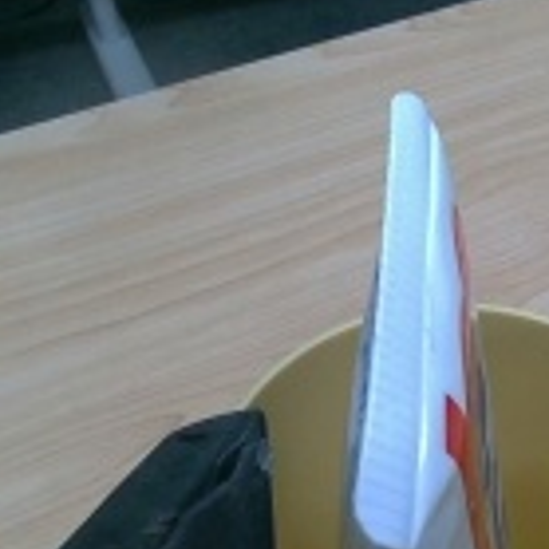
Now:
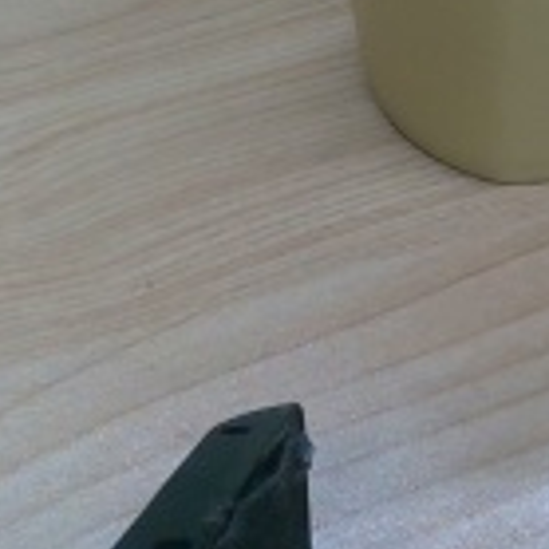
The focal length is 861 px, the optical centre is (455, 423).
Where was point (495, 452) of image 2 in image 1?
out of view
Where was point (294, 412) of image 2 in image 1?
on the gripper
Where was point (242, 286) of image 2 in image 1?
out of view
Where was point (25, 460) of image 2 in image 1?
out of view
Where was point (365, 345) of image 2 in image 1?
out of view
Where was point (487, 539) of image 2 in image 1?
out of view
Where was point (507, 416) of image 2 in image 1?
out of view
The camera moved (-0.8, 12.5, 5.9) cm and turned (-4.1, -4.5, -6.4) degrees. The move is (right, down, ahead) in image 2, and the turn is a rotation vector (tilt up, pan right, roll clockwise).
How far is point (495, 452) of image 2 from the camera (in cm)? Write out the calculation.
Same point in image 1: out of view, so can't triangulate
Estimated depth: about 12.5 cm
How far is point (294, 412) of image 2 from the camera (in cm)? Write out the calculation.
Same point in image 1: it moves with the camera, so can't triangulate
Estimated depth: about 9.5 cm
